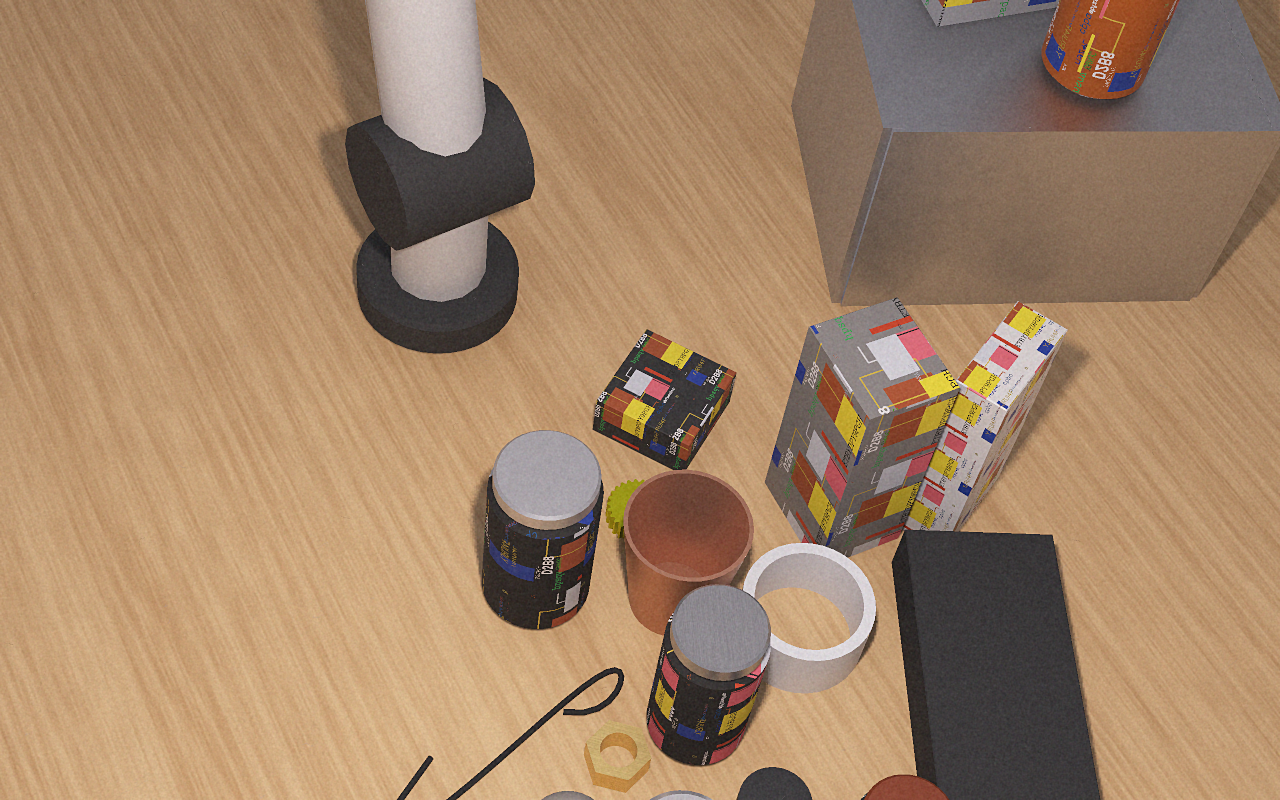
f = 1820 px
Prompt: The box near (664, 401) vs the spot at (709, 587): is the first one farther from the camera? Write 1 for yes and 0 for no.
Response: 1

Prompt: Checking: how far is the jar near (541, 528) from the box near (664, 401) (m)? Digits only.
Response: 0.22

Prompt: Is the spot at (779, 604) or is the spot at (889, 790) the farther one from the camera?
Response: spot at (779, 604)

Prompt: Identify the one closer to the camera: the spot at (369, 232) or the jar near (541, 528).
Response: jar near (541, 528)

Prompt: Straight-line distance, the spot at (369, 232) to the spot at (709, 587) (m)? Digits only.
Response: 0.48

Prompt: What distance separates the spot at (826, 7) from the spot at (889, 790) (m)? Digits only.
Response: 0.65

